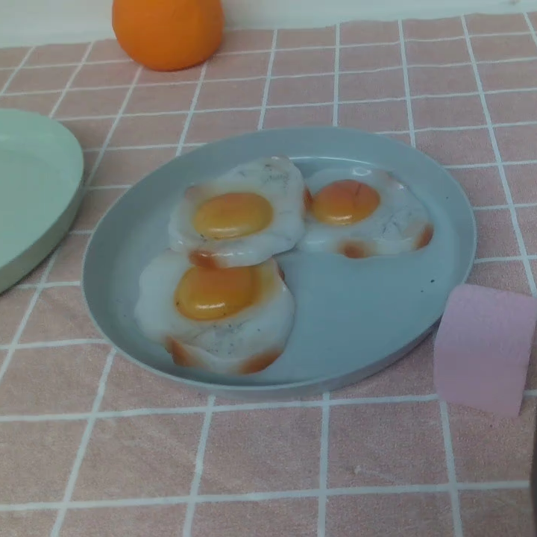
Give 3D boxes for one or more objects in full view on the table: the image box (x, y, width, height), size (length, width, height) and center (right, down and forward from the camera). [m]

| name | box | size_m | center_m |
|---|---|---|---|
| blue-gray plate | [82, 128, 395, 273] | [0.179, 0.174, 0.019] | [0.008, -0.014, 0.338] |

